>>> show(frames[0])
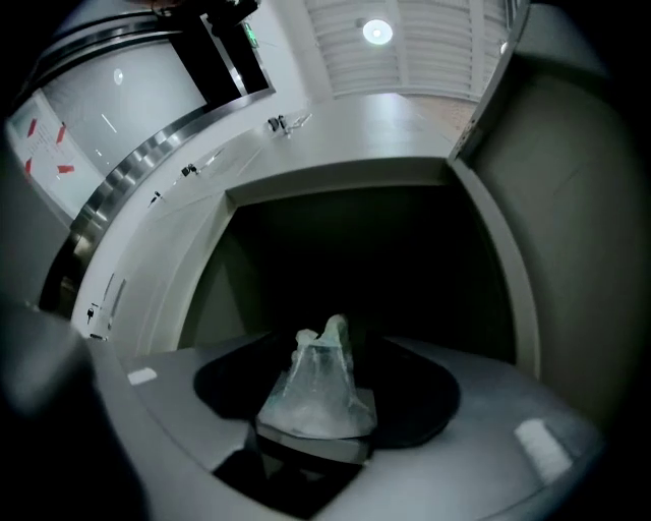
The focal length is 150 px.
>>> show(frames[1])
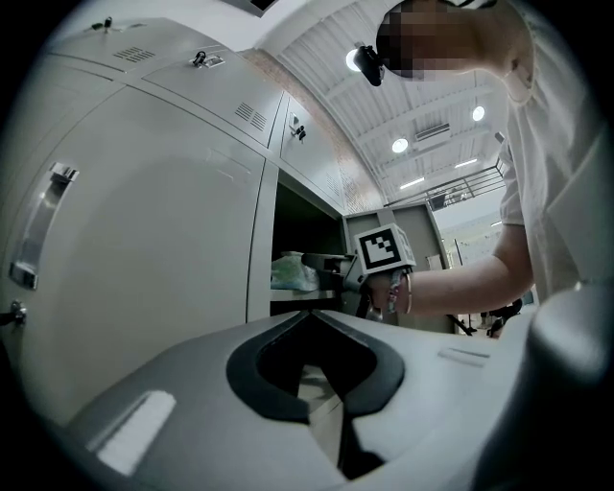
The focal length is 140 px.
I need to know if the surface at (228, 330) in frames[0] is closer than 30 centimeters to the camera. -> yes
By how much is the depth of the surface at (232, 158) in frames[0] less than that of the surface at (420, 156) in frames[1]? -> 371.8 centimeters
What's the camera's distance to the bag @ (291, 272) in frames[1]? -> 31.0 centimeters
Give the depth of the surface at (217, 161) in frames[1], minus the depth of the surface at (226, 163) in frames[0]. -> -9.8 centimeters
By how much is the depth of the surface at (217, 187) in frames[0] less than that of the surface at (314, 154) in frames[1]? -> 20.7 centimeters
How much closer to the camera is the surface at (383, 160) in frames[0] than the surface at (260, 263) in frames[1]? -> 5.4 centimeters
